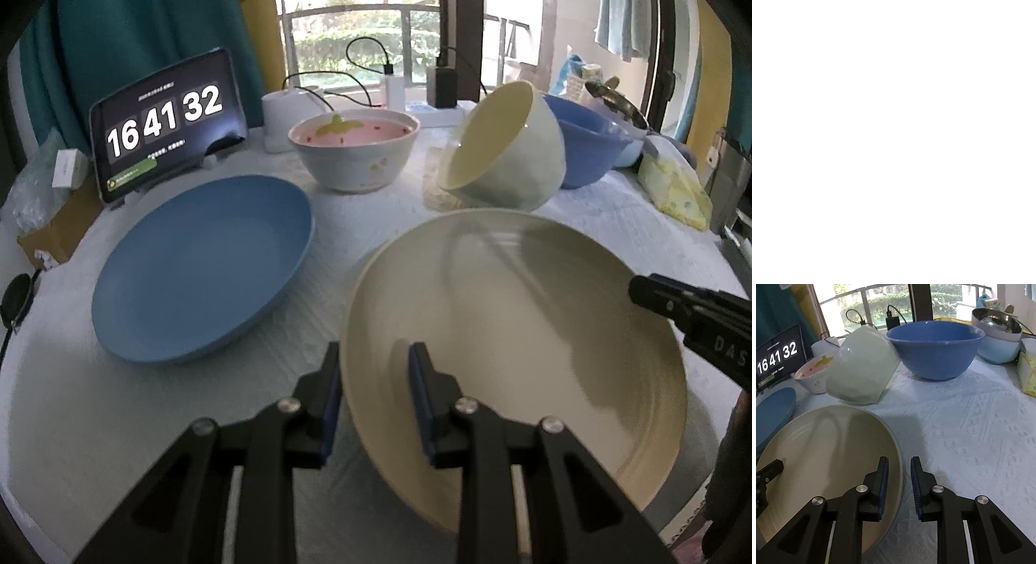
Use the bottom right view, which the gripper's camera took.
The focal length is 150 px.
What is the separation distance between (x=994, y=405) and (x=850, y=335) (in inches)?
8.39

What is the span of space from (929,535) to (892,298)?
208.4cm

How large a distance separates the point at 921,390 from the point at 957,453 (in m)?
0.12

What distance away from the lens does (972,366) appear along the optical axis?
0.843ft

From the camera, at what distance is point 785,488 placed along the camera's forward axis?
5.44 inches

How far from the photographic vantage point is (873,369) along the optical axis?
0.16m

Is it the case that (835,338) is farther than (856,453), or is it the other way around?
(835,338)

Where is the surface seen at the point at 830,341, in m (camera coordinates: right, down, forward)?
(-0.201, -0.249, 0.364)

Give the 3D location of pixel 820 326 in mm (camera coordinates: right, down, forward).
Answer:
(-257, -328, 372)

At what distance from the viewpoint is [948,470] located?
0.442ft

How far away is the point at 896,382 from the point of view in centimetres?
25.3

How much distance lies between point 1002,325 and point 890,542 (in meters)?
0.42

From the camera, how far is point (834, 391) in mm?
176

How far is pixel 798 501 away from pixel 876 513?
132mm

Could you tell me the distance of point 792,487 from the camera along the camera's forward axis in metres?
0.14

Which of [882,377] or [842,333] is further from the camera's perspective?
[842,333]

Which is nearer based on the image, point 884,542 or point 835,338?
point 884,542

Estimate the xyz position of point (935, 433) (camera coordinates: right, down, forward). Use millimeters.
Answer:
(47, 11, 168)

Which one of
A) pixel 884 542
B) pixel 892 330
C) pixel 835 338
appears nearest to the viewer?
pixel 884 542

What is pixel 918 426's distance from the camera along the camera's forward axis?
18.0 cm

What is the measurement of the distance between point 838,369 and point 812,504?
13.9 cm

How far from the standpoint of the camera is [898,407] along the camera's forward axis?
0.21m

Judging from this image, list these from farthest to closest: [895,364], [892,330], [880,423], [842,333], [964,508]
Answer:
[842,333], [892,330], [895,364], [880,423], [964,508]
